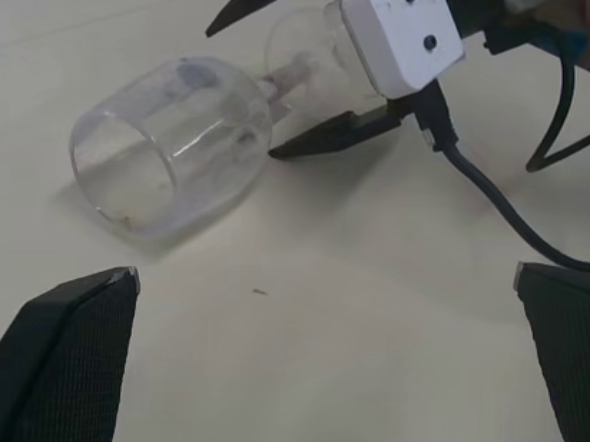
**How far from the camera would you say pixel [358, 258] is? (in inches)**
11.1 in.

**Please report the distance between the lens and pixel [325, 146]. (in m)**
0.301 m.

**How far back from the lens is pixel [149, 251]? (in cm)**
24.6 cm.

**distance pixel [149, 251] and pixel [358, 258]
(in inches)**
4.0 in.

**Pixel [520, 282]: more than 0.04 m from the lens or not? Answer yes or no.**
Yes.

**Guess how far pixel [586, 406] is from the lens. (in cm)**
8.1 cm.

